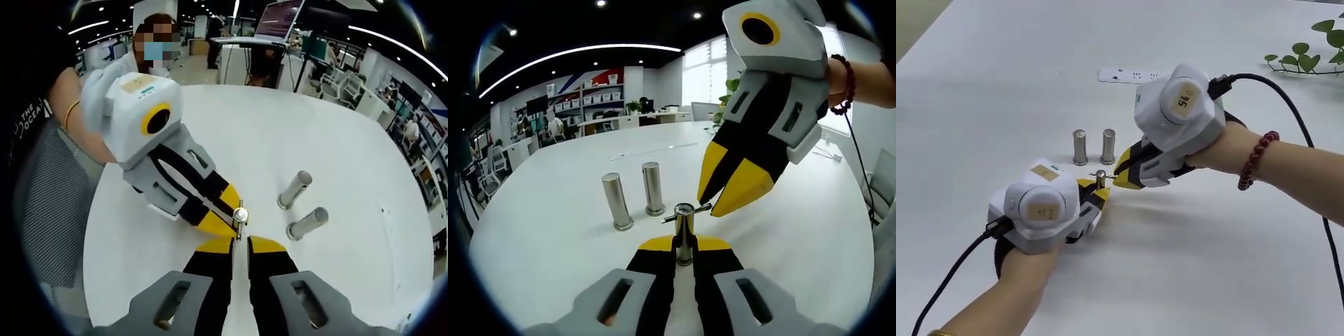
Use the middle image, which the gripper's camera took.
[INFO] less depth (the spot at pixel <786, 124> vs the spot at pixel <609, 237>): the spot at pixel <786, 124>
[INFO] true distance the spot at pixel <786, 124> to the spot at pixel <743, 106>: 3.9 cm
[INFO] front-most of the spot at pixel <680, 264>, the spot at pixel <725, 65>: the spot at pixel <680, 264>
